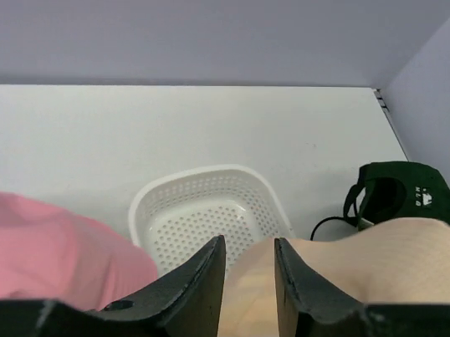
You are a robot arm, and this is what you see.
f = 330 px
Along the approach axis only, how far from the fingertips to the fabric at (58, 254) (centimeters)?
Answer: The fabric at (58, 254) is 6.5cm ahead.
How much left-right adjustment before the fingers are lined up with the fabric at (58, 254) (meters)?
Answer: Should be 0.177m left.
